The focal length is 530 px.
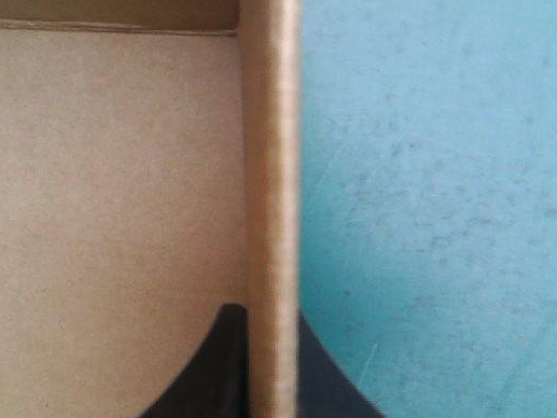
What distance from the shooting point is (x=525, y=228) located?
0.17 m

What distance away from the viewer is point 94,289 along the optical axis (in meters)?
0.16

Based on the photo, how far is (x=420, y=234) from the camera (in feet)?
0.56

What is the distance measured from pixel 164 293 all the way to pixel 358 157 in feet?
0.24

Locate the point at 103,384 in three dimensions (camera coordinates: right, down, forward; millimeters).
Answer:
(-55, 55, 167)

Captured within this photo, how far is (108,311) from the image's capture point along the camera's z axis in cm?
16.5

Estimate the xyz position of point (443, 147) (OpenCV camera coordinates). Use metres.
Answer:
(0.051, -0.019, 0.169)

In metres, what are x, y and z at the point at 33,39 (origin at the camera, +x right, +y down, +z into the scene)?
(-0.074, -0.051, 0.158)

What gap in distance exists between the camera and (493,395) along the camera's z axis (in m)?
0.17

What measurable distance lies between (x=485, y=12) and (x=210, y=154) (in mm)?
95

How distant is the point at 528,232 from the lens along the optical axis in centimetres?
16.9

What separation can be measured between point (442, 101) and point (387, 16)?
32mm

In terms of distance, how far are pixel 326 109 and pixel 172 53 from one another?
0.05 metres

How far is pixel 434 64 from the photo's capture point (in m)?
0.17

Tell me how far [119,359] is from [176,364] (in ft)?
0.06

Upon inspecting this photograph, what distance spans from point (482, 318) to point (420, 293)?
20mm

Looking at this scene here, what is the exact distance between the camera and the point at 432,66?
0.553 ft

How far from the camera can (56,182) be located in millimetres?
161
